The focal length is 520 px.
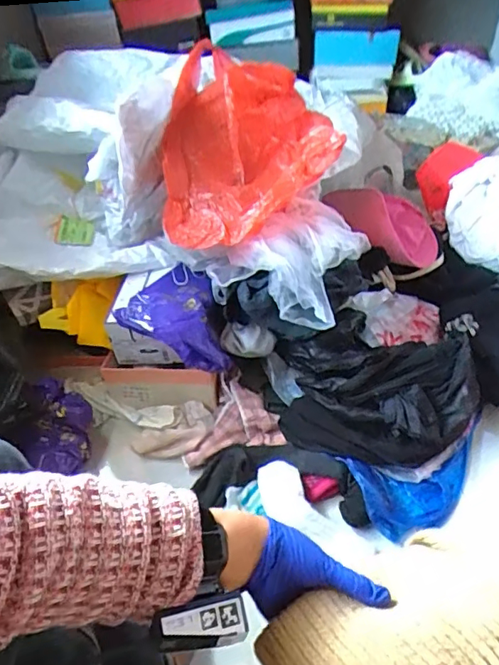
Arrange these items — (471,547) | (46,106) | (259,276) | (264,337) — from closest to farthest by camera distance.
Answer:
(471,547) < (259,276) < (264,337) < (46,106)

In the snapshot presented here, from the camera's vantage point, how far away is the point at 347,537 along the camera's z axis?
2.858ft

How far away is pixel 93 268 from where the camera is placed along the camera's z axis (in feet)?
3.910

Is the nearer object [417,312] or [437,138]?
[417,312]

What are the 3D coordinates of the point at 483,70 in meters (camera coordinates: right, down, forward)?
(0.881, -0.988, 1.944)

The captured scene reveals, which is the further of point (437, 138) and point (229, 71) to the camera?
point (437, 138)

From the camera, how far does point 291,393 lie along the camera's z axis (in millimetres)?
1101

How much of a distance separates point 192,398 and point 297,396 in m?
0.240

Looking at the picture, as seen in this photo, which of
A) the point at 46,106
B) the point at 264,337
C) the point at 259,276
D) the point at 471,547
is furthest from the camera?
the point at 46,106

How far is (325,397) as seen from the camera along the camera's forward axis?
1.020 meters

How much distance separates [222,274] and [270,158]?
0.270 metres

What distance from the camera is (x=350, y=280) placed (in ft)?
3.456

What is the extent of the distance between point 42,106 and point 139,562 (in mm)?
1362

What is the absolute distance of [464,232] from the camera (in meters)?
1.320

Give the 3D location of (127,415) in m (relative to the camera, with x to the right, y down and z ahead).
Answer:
(-0.275, 0.189, 1.165)

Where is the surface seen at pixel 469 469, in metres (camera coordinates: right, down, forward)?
(0.416, 0.260, 0.976)

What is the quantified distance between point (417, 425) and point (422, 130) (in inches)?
54.30

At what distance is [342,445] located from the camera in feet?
3.293

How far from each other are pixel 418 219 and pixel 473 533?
0.775 meters

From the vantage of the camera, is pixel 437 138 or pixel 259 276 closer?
pixel 259 276

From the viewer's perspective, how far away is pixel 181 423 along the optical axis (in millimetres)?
1116

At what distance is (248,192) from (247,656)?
77.8 cm

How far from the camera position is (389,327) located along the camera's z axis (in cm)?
115.2
